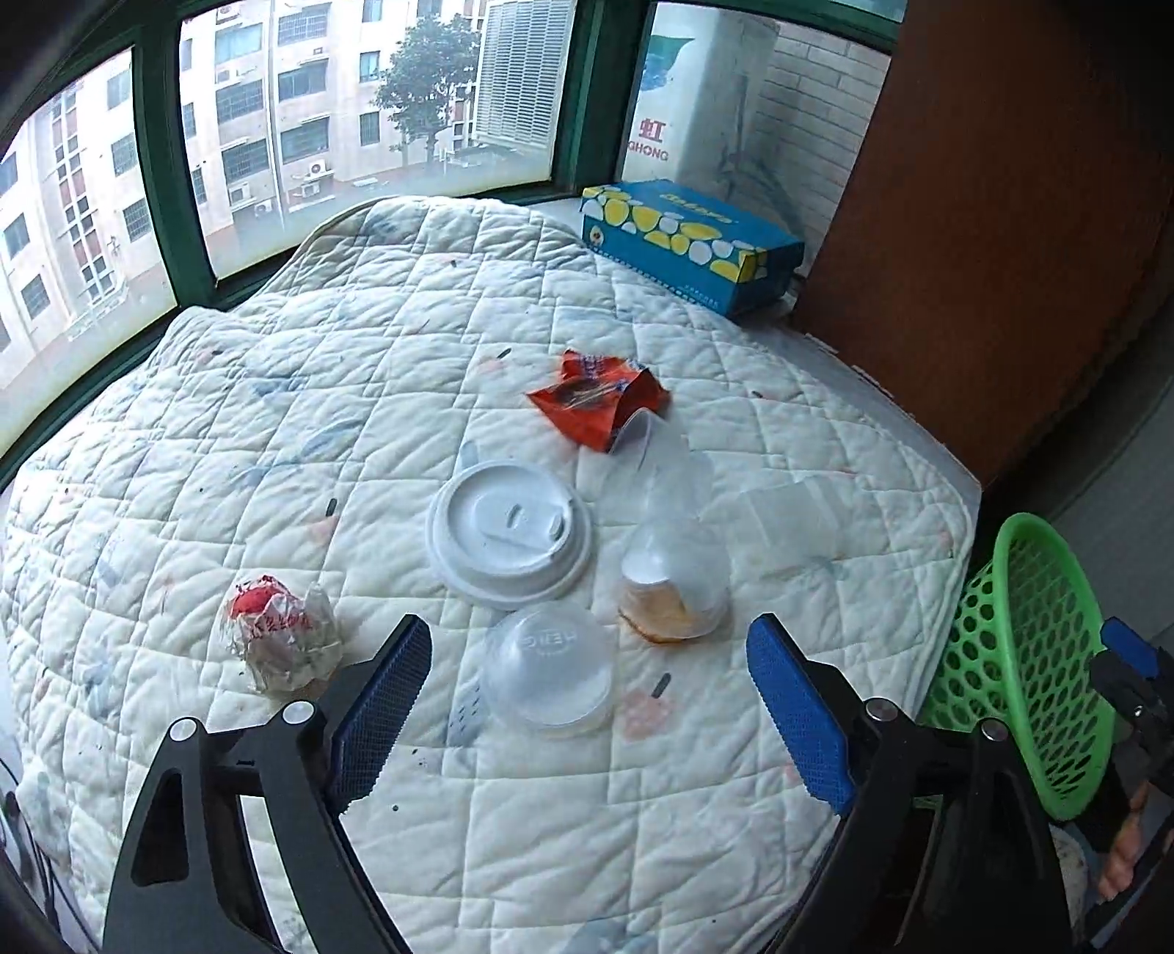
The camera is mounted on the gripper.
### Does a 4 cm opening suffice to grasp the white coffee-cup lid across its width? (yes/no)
No.

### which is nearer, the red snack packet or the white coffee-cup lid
The white coffee-cup lid.

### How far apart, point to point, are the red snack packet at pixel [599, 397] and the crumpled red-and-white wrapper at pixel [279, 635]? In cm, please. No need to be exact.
Approx. 23 cm.

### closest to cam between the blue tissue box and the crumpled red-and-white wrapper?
The crumpled red-and-white wrapper.

